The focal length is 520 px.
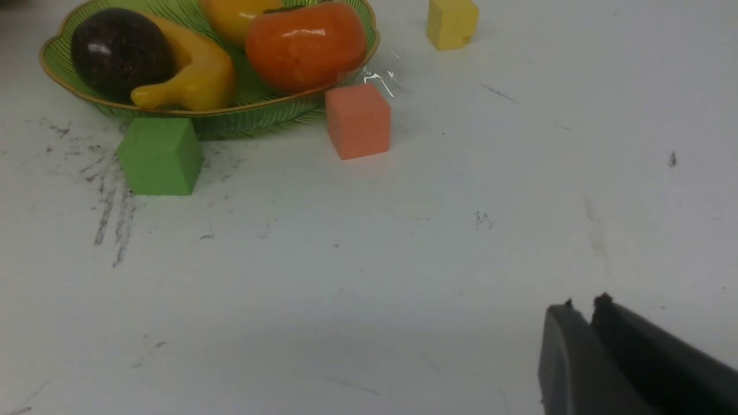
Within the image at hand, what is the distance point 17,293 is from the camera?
10.55 inches

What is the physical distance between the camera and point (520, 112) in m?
0.397

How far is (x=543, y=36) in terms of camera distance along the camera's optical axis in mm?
484

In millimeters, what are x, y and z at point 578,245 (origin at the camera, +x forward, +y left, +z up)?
(301, -113, -16)

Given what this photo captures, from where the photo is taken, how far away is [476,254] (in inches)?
11.59

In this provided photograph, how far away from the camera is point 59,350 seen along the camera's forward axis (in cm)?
24.5

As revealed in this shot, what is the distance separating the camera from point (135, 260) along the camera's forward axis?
0.938ft

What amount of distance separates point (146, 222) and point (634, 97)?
1.200ft

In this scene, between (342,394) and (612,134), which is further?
(612,134)

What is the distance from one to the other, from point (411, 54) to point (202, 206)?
23.7 cm

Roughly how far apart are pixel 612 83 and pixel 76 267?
0.403m

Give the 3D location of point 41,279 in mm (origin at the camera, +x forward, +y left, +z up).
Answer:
(275, 177, -33)

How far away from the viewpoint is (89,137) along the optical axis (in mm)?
367

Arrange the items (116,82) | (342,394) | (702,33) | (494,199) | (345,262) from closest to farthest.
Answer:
1. (342,394)
2. (345,262)
3. (494,199)
4. (116,82)
5. (702,33)

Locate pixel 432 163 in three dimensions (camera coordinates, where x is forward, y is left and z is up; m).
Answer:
(0.352, -0.035, 0.036)

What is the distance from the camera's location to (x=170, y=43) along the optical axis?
384 millimetres

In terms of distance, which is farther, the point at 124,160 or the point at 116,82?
the point at 116,82

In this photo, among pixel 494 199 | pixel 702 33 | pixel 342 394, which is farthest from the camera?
pixel 702 33

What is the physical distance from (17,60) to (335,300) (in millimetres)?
370

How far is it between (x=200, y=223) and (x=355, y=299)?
0.350ft

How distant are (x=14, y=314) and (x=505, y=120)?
1.072 feet

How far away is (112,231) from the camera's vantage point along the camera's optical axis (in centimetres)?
30.1

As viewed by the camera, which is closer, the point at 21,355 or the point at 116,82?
the point at 21,355
